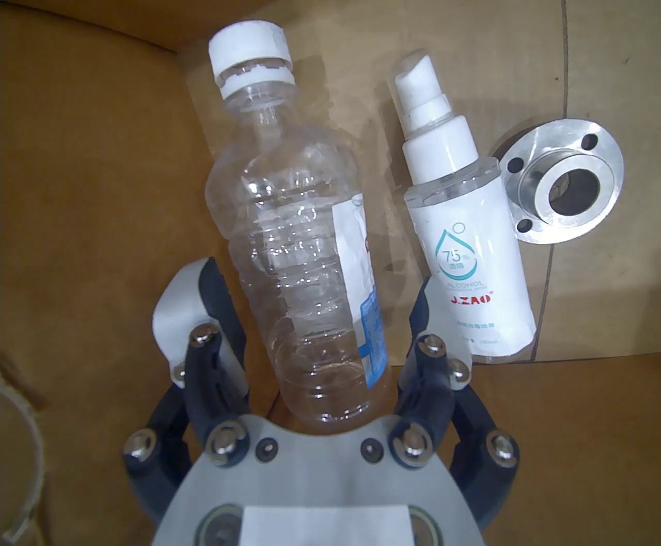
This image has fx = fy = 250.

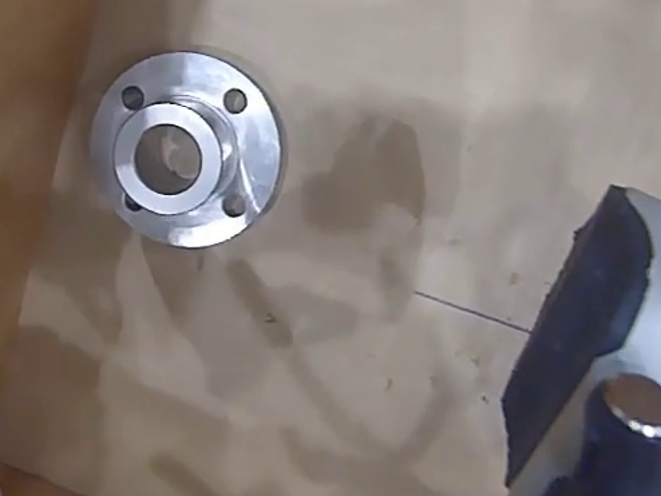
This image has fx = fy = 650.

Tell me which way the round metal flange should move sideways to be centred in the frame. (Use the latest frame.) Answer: right
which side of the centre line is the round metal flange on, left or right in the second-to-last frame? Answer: right
